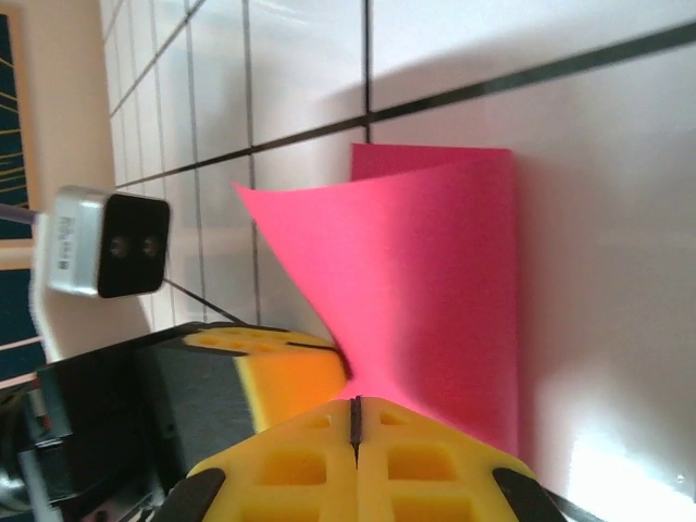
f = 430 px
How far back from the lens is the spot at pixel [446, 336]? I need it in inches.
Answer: 4.8 inches
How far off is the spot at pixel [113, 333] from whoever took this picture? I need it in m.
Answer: 0.180 metres
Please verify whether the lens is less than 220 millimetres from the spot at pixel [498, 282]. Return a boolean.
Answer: true
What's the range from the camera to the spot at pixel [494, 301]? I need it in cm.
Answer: 10.8 centimetres
